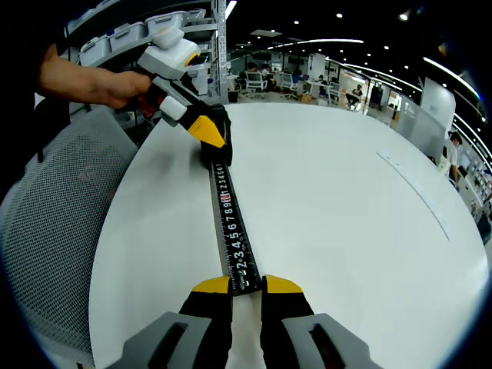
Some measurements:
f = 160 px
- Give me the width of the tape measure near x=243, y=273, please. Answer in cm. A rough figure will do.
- 2 centimeters
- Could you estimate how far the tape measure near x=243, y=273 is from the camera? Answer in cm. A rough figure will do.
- 11 centimeters
